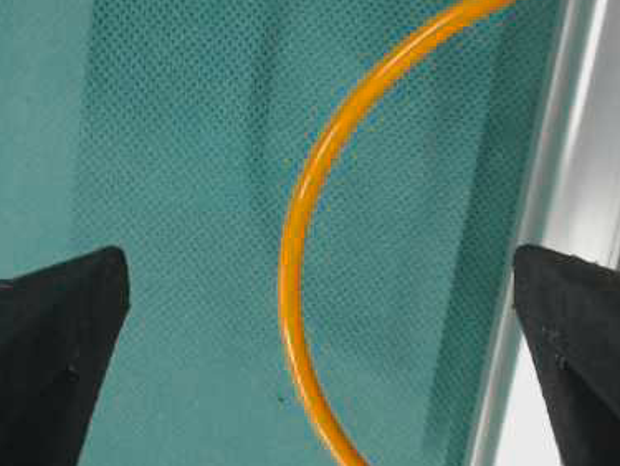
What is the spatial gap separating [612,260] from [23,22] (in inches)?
4.87

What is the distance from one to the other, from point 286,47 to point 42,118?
5.3 cm

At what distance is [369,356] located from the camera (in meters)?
0.233

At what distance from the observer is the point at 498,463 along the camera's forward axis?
0.208 m

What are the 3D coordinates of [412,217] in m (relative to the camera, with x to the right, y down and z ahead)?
(0.021, -0.003, 0.224)

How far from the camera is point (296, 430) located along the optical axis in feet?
0.787

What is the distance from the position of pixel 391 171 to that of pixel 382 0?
0.113 ft

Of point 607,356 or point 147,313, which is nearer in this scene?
point 607,356

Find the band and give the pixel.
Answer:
(298, 313)

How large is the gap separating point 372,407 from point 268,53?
8.1cm

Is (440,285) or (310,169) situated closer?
(310,169)

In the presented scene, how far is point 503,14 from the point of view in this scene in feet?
0.690

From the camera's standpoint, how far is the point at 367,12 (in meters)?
0.211

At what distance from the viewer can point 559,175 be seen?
0.190 metres

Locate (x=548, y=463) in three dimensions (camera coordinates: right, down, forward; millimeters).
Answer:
(46, 45, 207)

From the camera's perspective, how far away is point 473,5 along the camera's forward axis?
0.603 feet

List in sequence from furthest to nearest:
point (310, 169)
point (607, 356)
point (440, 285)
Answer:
point (440, 285), point (310, 169), point (607, 356)

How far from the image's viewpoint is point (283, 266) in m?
0.196
